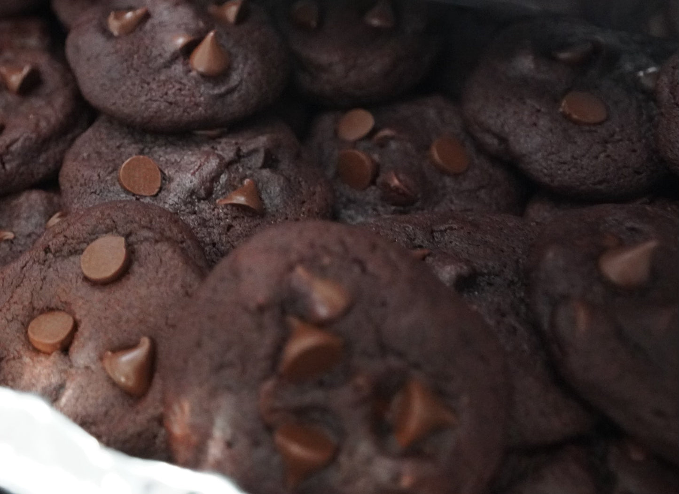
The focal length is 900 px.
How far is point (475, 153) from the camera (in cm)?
22.9
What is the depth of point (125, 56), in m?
0.211
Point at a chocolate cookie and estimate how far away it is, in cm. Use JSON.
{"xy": [199, 178], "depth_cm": 20.7}
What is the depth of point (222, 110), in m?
0.210
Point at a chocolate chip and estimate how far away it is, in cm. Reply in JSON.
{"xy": [419, 414], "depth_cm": 14.5}
